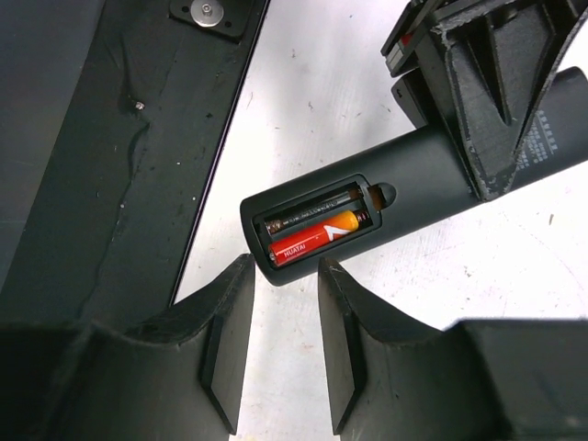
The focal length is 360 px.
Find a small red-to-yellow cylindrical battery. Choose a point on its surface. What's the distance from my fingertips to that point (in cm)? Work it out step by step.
Where the fingertips would meet: at (284, 264), depth ≈ 14.9 cm
Small red-to-yellow cylindrical battery: at (303, 243), depth ≈ 17.7 cm
Ahead = object depth - fingertip depth = 17.7 - 14.9 = 2.8 cm
Right of the fingertips ≈ 0.9 cm
Down from the fingertips ≈ -0.7 cm
Straight-line distance = sqrt(ahead^2 + right^2 + down^2) = sqrt(2.8^2 + 0.9^2 + (-0.7)^2) = 3.0 cm
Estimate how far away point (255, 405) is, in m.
0.32
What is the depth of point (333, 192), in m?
0.18
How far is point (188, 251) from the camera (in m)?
0.32
